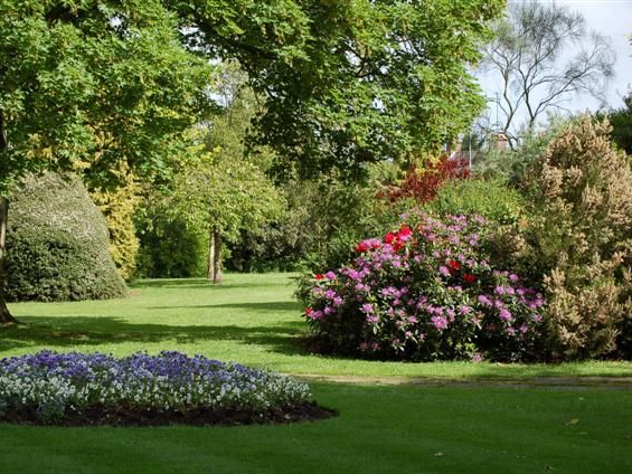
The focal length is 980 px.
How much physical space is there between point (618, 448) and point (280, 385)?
3299 mm

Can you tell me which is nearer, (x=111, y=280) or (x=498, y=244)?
(x=498, y=244)

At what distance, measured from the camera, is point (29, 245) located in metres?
29.5

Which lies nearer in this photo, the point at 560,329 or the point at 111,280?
the point at 560,329

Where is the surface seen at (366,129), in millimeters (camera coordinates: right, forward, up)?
(916, 17781, 1965)

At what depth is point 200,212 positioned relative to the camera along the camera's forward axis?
37128mm

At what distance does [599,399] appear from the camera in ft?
36.7

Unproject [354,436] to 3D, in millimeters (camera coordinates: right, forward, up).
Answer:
(323, 8287, -1694)

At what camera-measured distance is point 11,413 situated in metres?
8.83

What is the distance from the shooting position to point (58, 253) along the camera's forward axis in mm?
29781

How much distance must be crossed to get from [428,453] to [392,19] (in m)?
12.2

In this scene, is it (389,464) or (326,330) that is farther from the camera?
(326,330)

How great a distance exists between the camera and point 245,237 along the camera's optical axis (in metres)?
59.6

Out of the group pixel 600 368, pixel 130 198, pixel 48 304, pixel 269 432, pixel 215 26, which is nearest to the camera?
pixel 269 432

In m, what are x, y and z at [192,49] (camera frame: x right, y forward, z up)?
(-2.40, 18.98, 3.65)

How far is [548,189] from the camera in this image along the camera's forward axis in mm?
16480

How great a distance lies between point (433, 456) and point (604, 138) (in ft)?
34.3

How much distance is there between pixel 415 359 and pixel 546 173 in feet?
12.6

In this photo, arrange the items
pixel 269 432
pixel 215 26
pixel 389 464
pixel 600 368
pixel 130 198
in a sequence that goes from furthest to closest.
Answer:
pixel 130 198, pixel 215 26, pixel 600 368, pixel 269 432, pixel 389 464

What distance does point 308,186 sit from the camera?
5100cm

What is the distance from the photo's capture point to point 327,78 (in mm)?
17895

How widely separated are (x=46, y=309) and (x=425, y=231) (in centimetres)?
1445

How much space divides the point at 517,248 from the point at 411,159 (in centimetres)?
514
